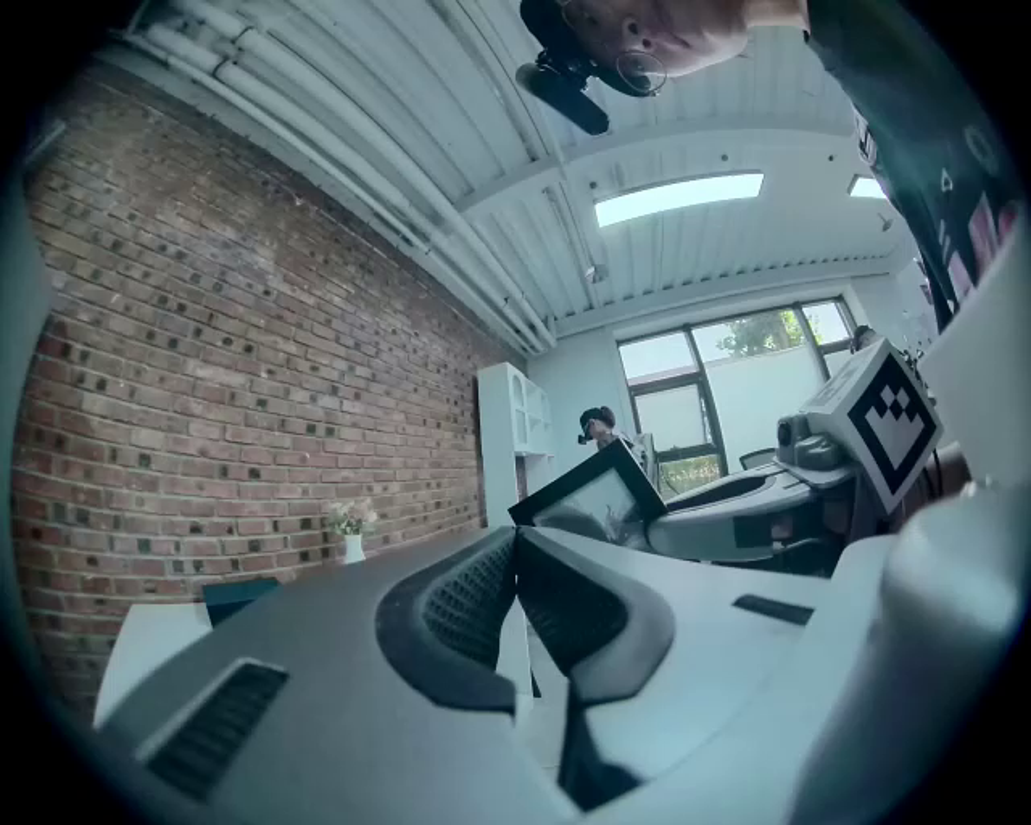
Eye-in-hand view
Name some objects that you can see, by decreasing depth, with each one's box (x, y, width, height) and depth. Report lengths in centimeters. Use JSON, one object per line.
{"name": "white shelf cabinet", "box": [478, 363, 76, 164], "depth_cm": 178.5}
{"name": "black headset", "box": [577, 408, 29, 37], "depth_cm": 173.2}
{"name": "white flower vase", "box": [343, 533, 23, 31], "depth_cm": 69.1}

